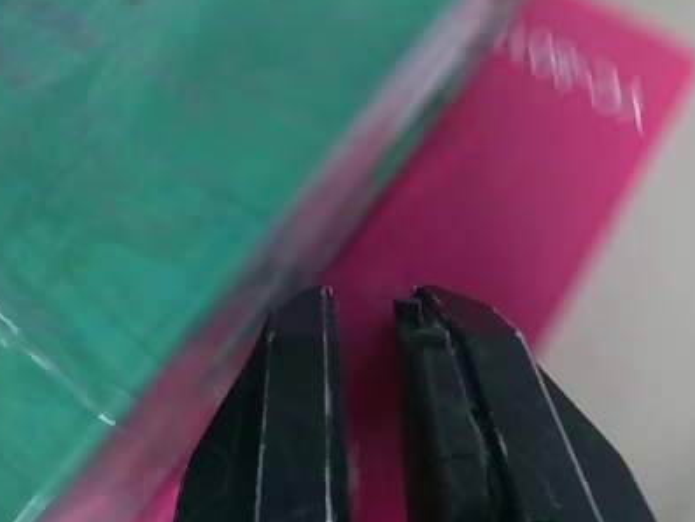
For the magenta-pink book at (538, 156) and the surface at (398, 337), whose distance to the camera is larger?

The magenta-pink book at (538, 156) is further.

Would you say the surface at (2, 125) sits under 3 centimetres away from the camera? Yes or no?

no

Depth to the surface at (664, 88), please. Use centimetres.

Estimated at 12.8 centimetres.

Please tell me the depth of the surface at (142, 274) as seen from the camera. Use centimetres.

Approximately 8.0 centimetres.

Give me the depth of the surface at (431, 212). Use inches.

Close to 4.4 inches.

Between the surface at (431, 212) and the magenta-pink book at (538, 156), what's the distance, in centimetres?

They're about 2.4 centimetres apart.

